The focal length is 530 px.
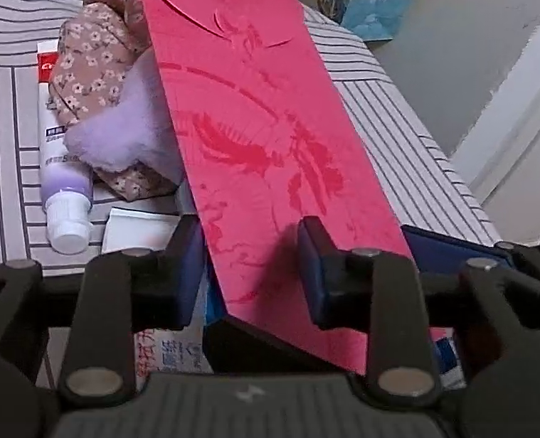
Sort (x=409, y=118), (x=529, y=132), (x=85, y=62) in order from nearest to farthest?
(x=85, y=62) < (x=409, y=118) < (x=529, y=132)

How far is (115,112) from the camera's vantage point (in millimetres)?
195

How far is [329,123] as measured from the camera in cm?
20.6

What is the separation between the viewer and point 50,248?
20.1 cm

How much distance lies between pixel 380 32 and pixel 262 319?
0.685 metres

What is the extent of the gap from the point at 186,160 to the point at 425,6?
643mm

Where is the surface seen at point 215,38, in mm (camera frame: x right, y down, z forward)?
(-21, -69, 195)

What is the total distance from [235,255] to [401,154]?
0.211m

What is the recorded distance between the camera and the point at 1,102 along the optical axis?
0.235 meters

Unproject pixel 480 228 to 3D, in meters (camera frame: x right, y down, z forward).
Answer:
(0.130, 0.010, 0.313)

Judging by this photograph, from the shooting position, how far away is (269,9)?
0.731 feet

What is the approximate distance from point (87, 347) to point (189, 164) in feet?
0.326

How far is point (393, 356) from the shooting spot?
0.072 metres

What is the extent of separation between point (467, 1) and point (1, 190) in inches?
24.58

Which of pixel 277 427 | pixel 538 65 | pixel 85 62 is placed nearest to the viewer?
pixel 277 427

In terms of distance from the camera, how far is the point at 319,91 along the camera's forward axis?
211mm

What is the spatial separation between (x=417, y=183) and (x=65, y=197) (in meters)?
0.214

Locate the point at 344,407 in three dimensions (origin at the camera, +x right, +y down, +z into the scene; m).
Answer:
(0.009, 0.023, 0.061)

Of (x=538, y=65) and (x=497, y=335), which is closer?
(x=497, y=335)

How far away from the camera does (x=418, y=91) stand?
0.730 meters

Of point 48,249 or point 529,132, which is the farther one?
point 529,132

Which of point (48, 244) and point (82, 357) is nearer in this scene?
point (82, 357)

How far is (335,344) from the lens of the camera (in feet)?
0.541
